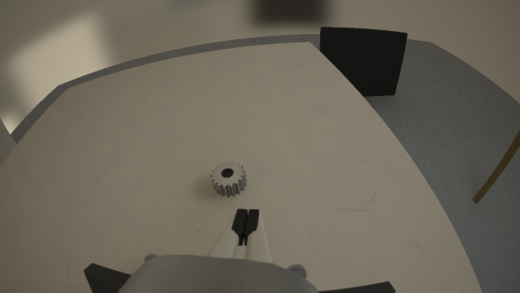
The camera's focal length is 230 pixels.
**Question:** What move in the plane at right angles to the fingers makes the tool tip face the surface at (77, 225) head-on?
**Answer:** Lining the jaws up with the surface at (77, 225) requires a translation of 19.1 cm left and 5.2 cm down.

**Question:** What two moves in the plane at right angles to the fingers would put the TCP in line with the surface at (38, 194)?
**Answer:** The in-plane displacement between the gripper axis and the surface at (38, 194) amounts to 31.4 cm left and 4.0 cm down.

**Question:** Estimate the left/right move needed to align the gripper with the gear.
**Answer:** The lateral move that lines the hand up with the gear is 2.2 cm left.

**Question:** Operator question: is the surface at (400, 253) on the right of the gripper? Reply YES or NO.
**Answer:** YES

